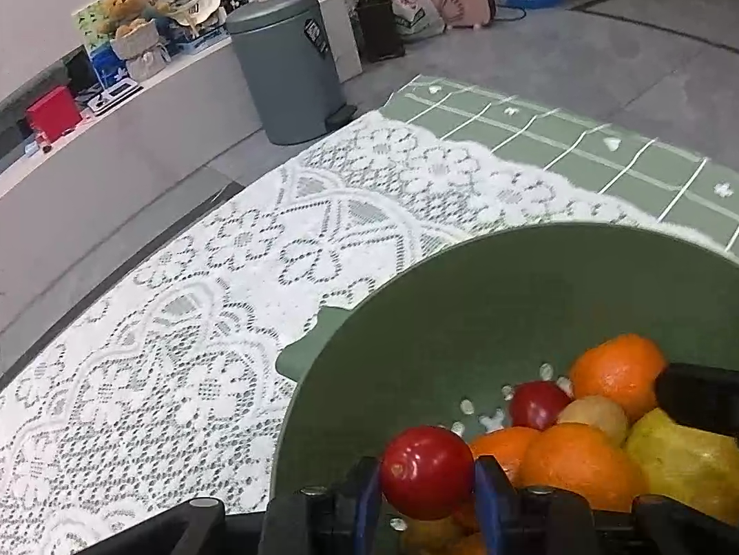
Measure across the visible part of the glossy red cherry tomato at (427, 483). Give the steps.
Physical size ≈ 2.8 cm
Opposite edges: (427, 426), (427, 520)
Apparent size = 520 - 426 = 94 px
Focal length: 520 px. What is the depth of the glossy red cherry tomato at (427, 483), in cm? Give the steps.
Distance from the camera = focal length * physical size / apparent size = 520 * 2.8 / 94 = 15.5 cm
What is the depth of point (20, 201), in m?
0.955
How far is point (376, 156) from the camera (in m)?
0.406
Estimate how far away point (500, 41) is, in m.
1.598
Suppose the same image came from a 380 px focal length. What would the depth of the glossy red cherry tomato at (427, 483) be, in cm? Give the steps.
Distance from the camera = focal length * physical size / apparent size = 380 * 2.8 / 94 = 11.3 cm
